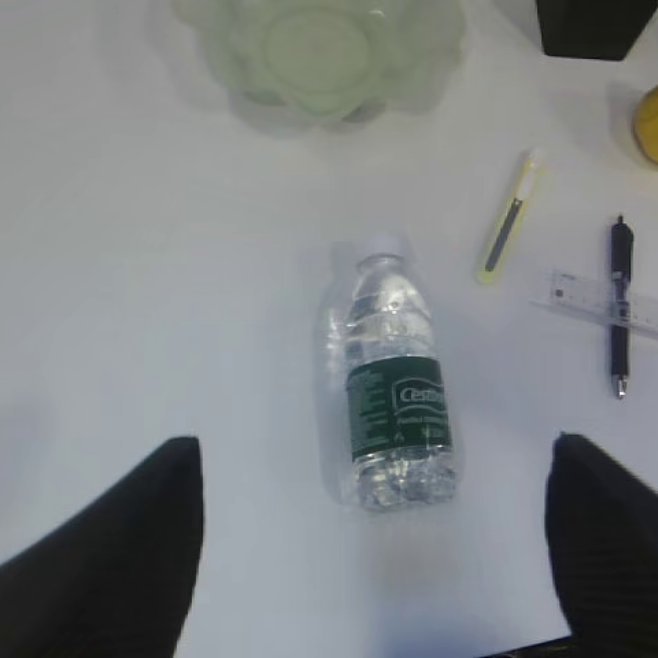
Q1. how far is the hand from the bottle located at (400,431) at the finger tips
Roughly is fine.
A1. Distance from the claw tips to the bottle located at (400,431) is estimated at 0.27 meters.

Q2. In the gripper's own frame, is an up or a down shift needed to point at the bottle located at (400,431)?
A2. To aim directly at the bottle located at (400,431), the end effector must shift, in its own frame, down.

